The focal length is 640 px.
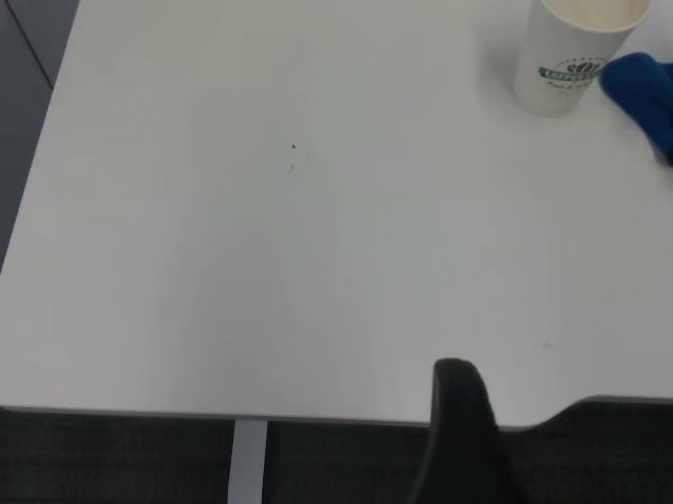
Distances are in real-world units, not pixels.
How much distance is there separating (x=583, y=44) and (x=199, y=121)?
0.326 meters

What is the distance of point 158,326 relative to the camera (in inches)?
19.33

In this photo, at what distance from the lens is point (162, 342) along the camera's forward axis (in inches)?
19.10

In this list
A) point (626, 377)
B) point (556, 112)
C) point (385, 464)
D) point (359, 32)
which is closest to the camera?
point (626, 377)

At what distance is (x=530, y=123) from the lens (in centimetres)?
58.9

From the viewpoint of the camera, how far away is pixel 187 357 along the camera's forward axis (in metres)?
0.481

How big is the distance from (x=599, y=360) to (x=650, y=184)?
175 millimetres

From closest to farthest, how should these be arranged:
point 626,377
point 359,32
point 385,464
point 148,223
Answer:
point 626,377 < point 148,223 < point 359,32 < point 385,464

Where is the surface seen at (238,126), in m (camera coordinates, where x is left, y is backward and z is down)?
(0.094, -0.577, -0.119)

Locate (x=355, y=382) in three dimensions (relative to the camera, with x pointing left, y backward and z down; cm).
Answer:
(-0.9, -47.7, 9.1)

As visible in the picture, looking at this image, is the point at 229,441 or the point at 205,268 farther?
the point at 229,441

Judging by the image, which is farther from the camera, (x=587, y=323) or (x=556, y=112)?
(x=556, y=112)

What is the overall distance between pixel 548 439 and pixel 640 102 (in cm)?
85.4

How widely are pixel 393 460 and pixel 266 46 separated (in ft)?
2.904

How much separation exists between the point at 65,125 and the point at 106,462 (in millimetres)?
869

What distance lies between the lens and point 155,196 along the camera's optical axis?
0.541 metres

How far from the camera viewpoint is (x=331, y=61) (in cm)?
61.3

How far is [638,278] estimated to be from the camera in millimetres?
523

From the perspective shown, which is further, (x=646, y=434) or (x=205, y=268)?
(x=646, y=434)

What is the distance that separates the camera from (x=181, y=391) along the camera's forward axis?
1.540ft

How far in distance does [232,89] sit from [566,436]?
1013 mm

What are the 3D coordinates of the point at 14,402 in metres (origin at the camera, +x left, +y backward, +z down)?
(0.233, -0.460, 0.101)

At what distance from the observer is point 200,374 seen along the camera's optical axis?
0.475 meters
